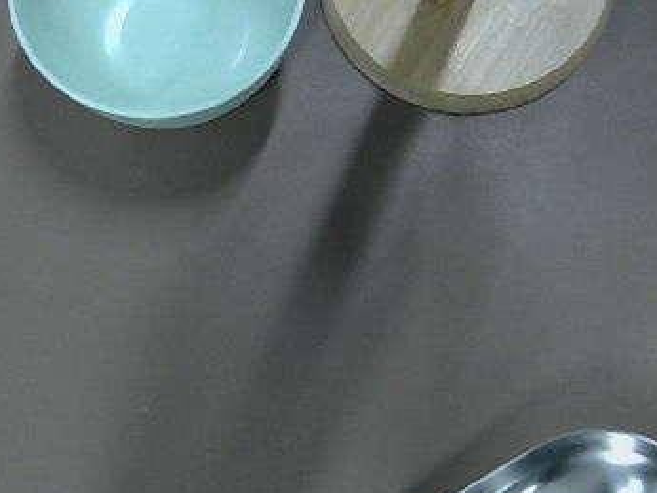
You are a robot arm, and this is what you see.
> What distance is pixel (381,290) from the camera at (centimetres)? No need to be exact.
43 centimetres.
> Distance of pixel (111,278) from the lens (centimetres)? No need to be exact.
43 centimetres.
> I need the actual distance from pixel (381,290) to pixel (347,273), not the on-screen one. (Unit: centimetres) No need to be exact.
2 centimetres.
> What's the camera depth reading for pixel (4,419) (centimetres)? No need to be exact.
41 centimetres.
